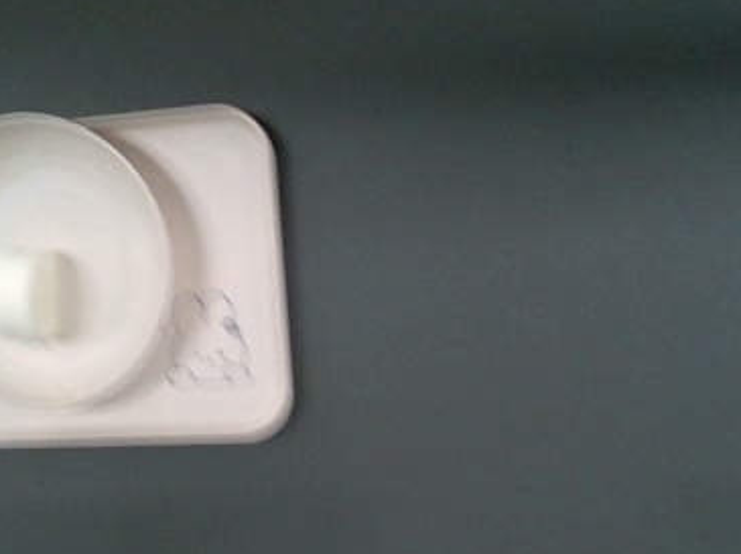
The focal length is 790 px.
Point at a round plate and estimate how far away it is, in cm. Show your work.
Location: (19, 183)
Edges: (38, 114), (38, 404)
Apparent size = 404 - 114 = 290 px
Real size ≈ 20.2 cm
Distance from the camera = focal length * real size / apparent size = 790 * 20.2 / 290 = 55.0 cm
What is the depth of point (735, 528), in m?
0.500
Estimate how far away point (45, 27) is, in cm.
53.1
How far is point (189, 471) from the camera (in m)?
0.553
